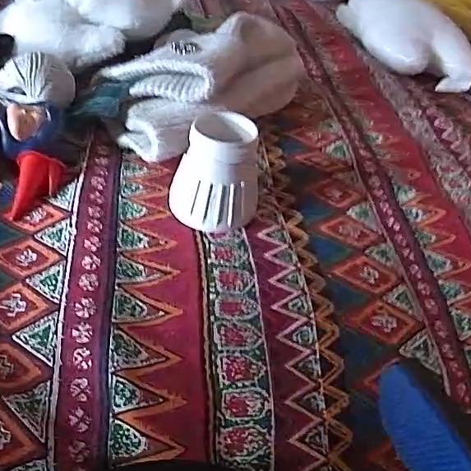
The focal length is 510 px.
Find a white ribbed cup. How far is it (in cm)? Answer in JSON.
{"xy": [217, 170], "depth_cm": 29.9}
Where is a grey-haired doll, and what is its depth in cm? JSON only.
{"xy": [32, 113], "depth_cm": 34.9}
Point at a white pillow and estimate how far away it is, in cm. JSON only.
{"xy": [410, 39], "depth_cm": 51.6}
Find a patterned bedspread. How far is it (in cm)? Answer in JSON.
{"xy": [254, 322], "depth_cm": 26.2}
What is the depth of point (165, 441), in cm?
20.7
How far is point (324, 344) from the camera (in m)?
0.25
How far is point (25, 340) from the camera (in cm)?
24.7
